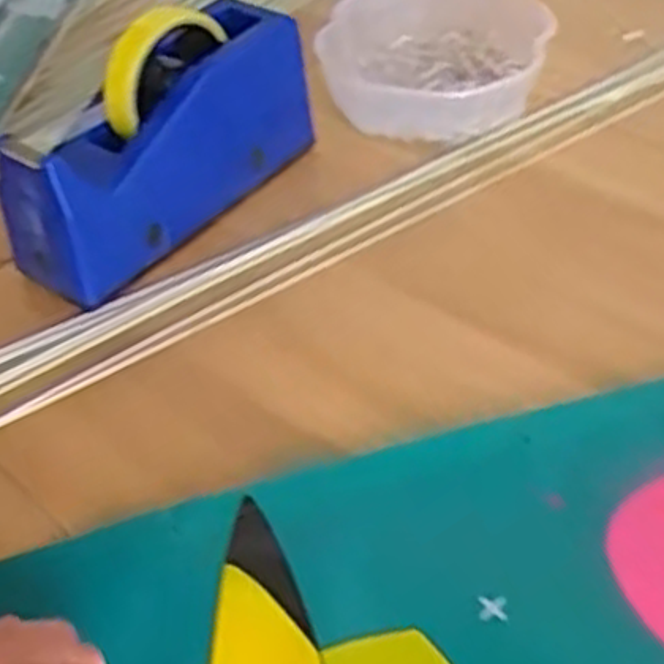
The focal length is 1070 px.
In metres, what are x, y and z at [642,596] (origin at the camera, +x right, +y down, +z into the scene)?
(0.129, 0.110, 0.455)

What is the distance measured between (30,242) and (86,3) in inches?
14.80

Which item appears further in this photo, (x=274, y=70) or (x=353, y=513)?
(x=274, y=70)

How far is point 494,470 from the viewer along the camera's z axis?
492 millimetres

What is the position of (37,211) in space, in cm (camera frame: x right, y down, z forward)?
(-15.7, -6.4, 56.2)

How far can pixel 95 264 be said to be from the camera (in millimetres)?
588

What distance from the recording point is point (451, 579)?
1.499ft

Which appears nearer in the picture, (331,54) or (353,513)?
(353,513)

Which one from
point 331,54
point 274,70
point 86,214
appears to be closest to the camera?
point 86,214

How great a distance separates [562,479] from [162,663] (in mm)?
194

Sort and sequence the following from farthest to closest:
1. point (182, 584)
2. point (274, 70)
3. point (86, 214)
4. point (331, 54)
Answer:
point (331, 54)
point (274, 70)
point (86, 214)
point (182, 584)

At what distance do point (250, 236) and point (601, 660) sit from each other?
0.321 m

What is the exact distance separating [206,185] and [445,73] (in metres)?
0.219

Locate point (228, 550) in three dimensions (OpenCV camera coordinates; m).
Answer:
(-0.046, 0.096, 0.472)

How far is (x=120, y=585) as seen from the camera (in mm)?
463

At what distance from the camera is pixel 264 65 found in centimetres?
63.6

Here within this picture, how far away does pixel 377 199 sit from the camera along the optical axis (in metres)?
0.659

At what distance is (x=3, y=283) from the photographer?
2.099 ft

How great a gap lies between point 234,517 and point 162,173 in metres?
0.211

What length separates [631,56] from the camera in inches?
30.52

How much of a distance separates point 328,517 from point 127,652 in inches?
3.99

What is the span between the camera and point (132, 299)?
1.992ft

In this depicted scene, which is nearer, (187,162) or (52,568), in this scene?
(52,568)
